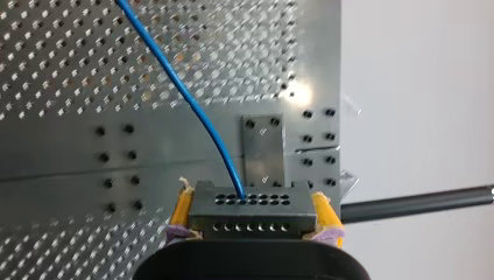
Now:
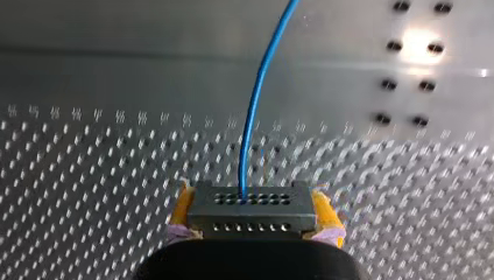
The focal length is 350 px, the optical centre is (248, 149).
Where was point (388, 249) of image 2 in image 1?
out of view
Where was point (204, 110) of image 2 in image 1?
out of view
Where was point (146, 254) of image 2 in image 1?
out of view
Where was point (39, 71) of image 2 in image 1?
out of view
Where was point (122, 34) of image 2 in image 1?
out of view
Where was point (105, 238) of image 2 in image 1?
out of view
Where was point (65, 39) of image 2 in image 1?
out of view
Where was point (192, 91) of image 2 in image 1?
out of view
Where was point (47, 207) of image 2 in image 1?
out of view
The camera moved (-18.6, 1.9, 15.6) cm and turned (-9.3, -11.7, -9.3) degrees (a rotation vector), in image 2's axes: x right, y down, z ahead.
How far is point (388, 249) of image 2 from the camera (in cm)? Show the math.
Match in image 1: out of view, so can't triangulate
Depth by eye ≈ 34.1 cm
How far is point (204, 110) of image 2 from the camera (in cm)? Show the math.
Match in image 1: out of view, so can't triangulate
Depth by eye ≈ 30.4 cm
